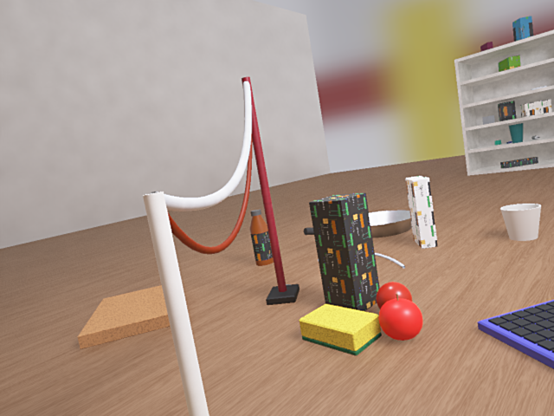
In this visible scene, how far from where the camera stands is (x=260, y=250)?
1.071 metres

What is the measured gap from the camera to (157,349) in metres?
0.644

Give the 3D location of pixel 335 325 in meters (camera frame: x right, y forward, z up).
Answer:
(0.083, 0.543, -0.167)

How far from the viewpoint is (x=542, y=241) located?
86.6cm

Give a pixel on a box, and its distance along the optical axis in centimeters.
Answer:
(345, 250), 63.3 centimeters

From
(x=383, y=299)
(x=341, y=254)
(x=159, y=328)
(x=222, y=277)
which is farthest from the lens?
(x=222, y=277)

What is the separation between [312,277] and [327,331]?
0.346 metres

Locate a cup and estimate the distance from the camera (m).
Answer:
(522, 221), 0.880 m

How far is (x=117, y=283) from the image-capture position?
1.160 meters

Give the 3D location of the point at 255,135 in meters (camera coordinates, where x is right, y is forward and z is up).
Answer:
(-0.042, 0.744, 0.142)

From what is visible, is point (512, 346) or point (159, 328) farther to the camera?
point (159, 328)

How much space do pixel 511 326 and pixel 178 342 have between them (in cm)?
42.1

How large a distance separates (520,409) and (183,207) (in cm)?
38.1

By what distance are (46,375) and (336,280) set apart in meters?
0.502

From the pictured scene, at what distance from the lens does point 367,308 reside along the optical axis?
0.659 m

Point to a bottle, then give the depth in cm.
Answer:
(260, 239), 106.7 cm

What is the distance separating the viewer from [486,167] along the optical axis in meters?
2.568

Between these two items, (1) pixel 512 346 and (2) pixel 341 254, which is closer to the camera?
(1) pixel 512 346

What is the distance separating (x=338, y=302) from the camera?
668 millimetres

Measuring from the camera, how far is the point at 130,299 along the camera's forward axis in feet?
2.886
